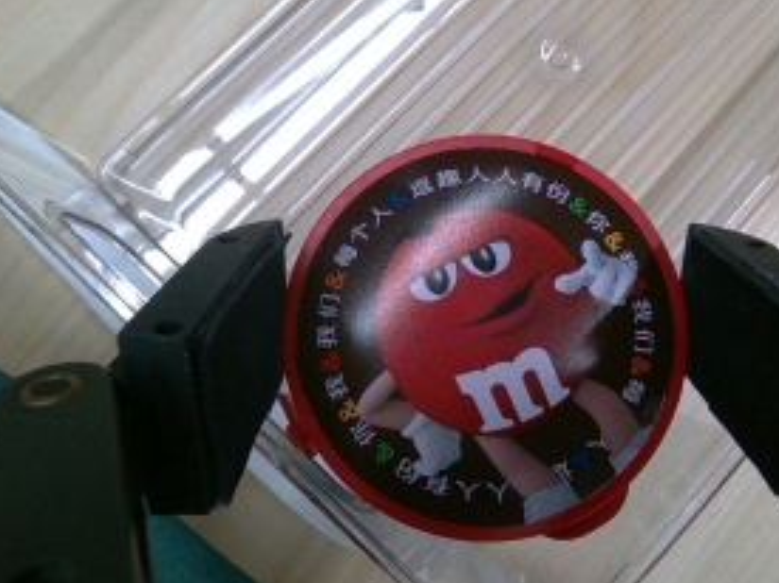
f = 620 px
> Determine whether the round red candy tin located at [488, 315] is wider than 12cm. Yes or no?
No
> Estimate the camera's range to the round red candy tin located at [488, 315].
~8.7cm
